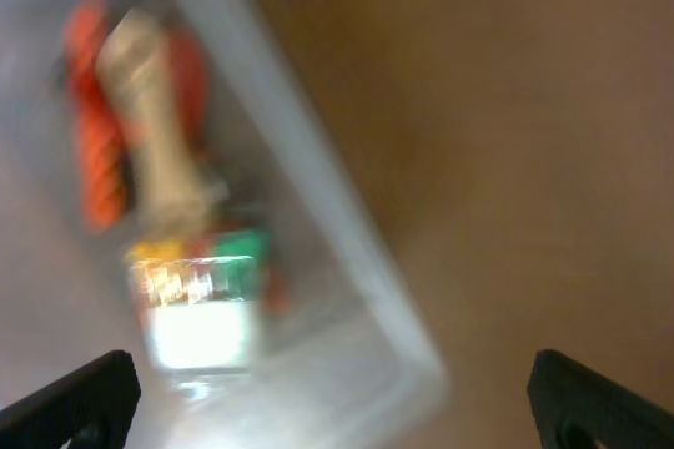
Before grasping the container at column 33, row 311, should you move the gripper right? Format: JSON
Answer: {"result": false}
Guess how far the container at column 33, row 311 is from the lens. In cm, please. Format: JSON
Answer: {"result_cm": 28.0}
